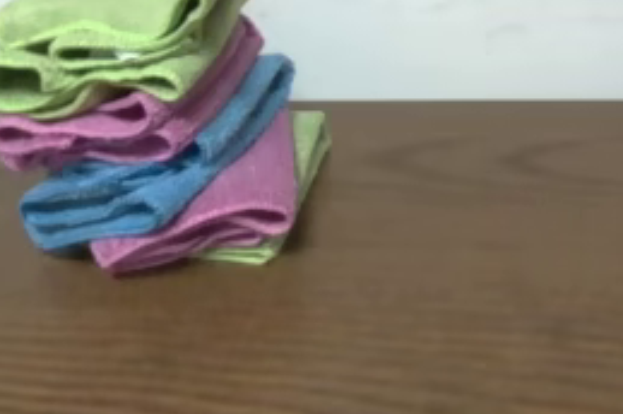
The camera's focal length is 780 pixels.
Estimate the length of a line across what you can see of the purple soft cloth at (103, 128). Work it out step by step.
True size ≈ 14.3 cm
Edges: (8, 167), (249, 70)
Size in pixels = √((249 − 8)² + (167 − 70)²) = 260 px
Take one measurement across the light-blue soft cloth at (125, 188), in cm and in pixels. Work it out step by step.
True size ≈ 16.8 cm
Edges: (34, 240), (284, 101)
Size in pixels = √((284 − 34)² + (240 − 101)²) = 286 px
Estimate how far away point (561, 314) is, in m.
0.389
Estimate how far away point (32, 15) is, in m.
0.398
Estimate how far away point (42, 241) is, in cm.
42.9
